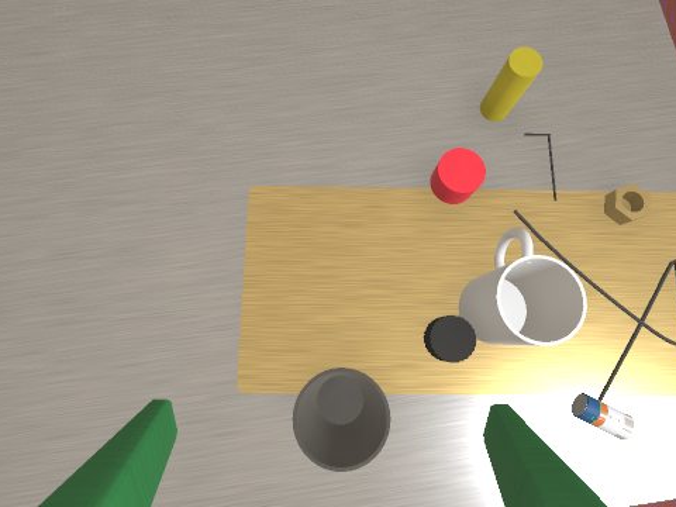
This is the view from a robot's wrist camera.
1. Compute the depth of the battery seen at (603, 416) in camera coordinates.
Approx. 39.8 cm
2. what depth is the point at (558, 92) at
Approx. 50.3 cm
3. The cap seen at (449, 338) closer than 28 cm to the lens?
Nope
4. Find the distance between the cylinder seen at (458, 175) and the camera.
Approx. 43.8 cm
5. Can you tell how far the point at (493, 135) is from the camera?
Approx. 49.0 cm
6. Depth ordering question: the hex key seen at (549, 158) in front of the cup seen at (341, 420) relative to the camera?
Nope
7. Estimate the camera's range to the mug seen at (526, 299).
Approx. 43.9 cm
